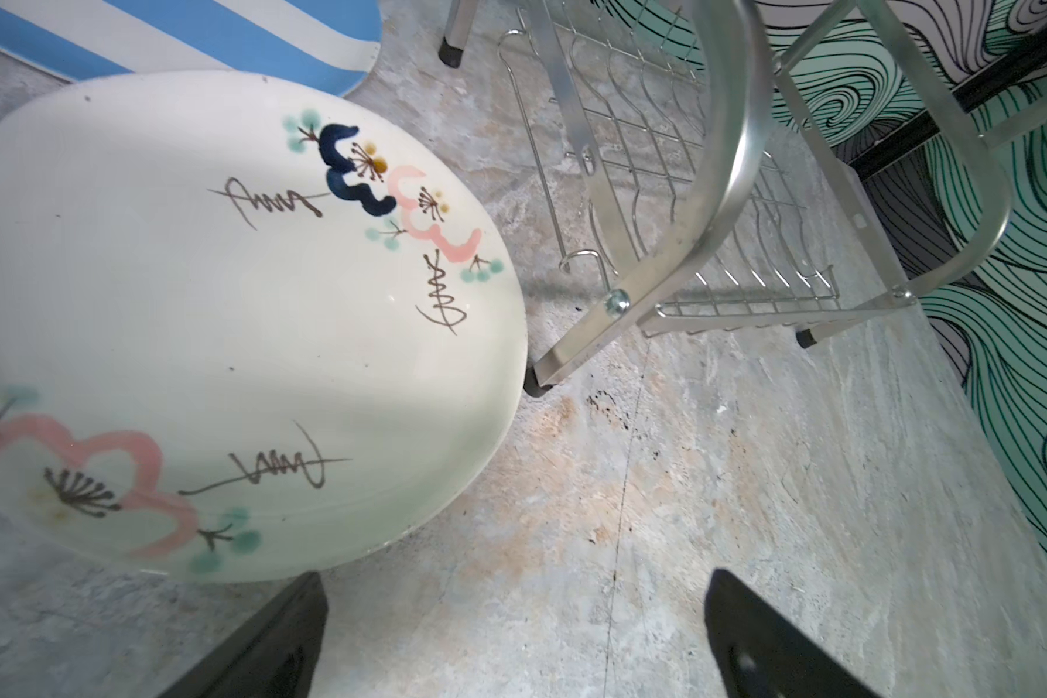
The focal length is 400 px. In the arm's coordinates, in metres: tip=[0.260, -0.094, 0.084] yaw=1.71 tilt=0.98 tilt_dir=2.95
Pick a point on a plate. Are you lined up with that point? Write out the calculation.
Plate: pixel (244, 340)
Spot straight below the gripper: (425, 578)
Error right in the image ≈ -0.081 m
Error up in the image ≈ 0.079 m
Image right, in the arm's axes = (cos(yaw), sin(yaw)) = (cos(1.71), sin(1.71)) = (-0.139, 0.990)
Image up, in the arm's axes = (-sin(yaw), cos(yaw)) = (-0.990, -0.139)
Move = error right × image right + error up × image up = -0.081 × (-0.139, 0.990) + 0.079 × (-0.990, -0.139) = (-0.067, -0.091) m
New position = tip + move = (0.260, -0.094) + (-0.067, -0.091) = (0.193, -0.185) m
Distance to move = √((-0.067)² + (-0.091)²) = 0.113 m
Lined up (within 0.02 m)? 0.113 ≥ 0.02, so no
